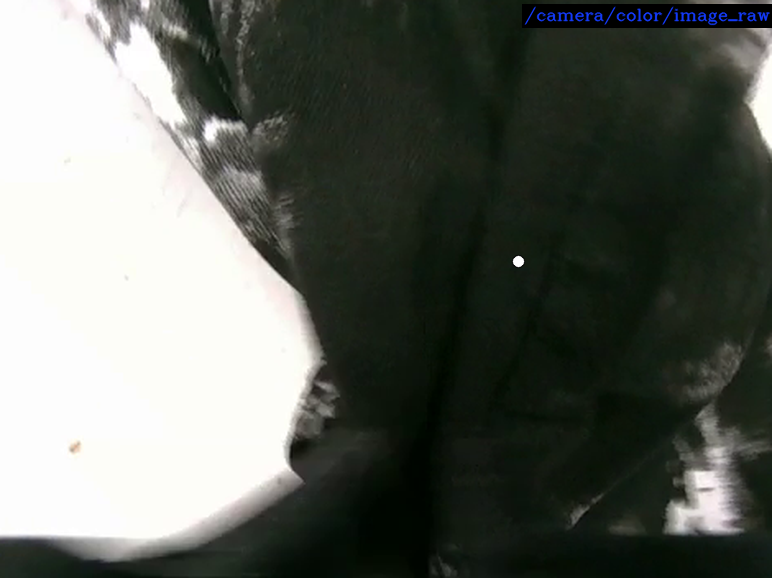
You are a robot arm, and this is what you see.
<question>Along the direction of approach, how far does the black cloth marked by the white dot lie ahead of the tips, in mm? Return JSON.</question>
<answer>{"estimate_mm": 52}</answer>
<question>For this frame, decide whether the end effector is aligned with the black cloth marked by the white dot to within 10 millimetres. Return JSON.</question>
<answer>{"estimate": false}</answer>
